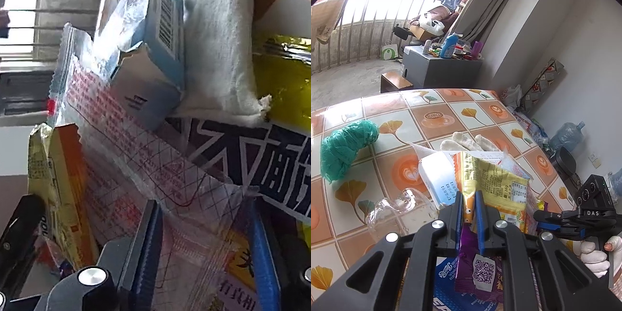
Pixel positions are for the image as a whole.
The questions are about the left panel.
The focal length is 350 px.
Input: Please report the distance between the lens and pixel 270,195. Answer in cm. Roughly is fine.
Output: 13 cm.
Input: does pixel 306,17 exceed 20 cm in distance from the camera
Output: No.
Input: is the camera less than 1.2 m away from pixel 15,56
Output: No.
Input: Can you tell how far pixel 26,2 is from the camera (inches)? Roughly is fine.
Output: 86 in.
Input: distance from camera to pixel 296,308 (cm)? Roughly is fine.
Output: 8 cm.
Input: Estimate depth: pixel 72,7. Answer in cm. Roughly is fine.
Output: 235 cm.
